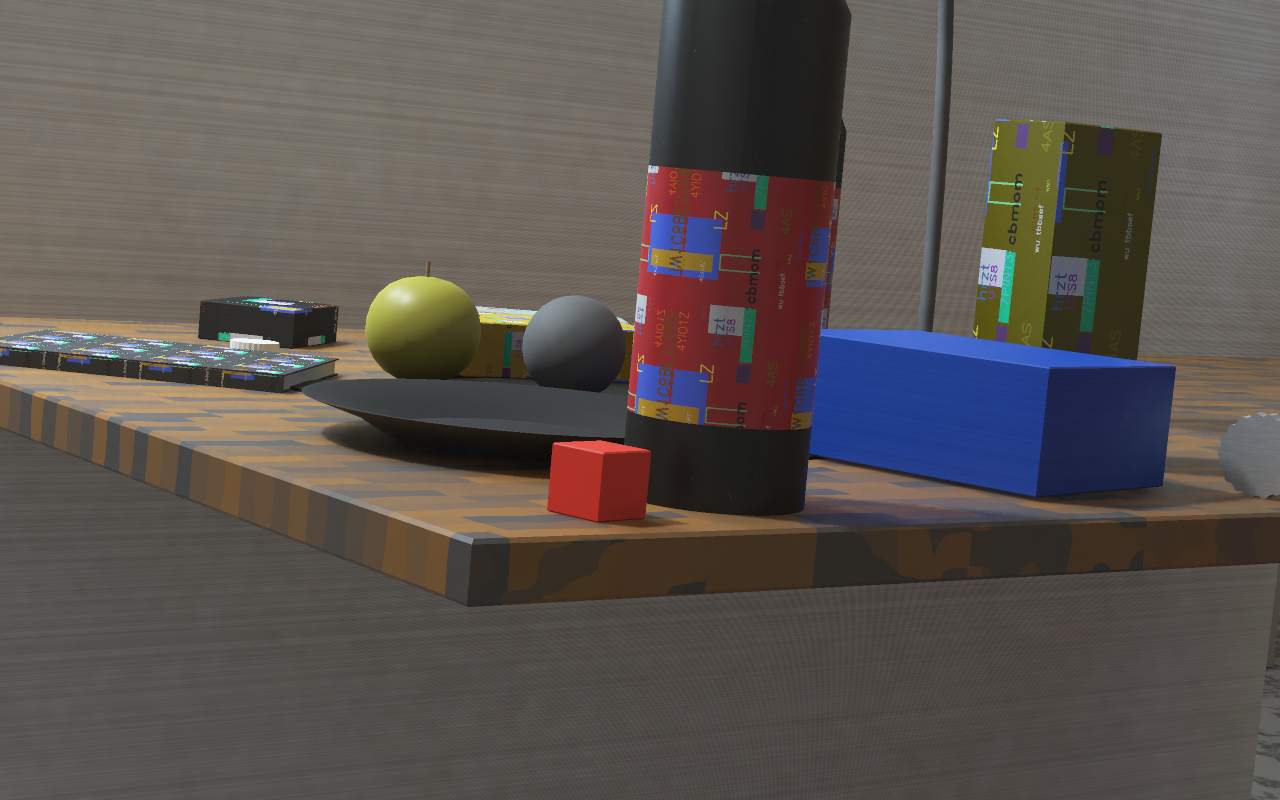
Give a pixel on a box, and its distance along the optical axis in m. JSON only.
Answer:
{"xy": [268, 321], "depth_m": 1.666}

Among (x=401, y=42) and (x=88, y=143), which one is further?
(x=401, y=42)

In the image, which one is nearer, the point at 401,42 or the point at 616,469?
the point at 616,469

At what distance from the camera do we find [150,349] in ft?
4.77

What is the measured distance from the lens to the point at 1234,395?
202.3 cm

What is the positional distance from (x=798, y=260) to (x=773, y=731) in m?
1.27

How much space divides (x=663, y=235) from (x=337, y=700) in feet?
3.25

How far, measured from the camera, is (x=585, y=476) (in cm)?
98.7

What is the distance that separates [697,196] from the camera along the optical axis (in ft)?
3.38

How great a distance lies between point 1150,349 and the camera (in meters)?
2.51

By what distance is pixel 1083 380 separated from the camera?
1.20 meters

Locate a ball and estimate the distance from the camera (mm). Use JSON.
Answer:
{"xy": [574, 345], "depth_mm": 1431}

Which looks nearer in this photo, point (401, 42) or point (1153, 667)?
point (401, 42)

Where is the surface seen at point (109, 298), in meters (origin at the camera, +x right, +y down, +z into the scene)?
(-0.411, -0.079, 1.765)

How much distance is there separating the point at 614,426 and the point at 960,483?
0.20m

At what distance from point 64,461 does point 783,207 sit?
2.955 feet

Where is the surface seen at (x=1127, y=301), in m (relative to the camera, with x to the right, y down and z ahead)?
(0.294, -0.059, 1.373)

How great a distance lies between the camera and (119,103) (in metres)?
1.75

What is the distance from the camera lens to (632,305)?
2070 mm
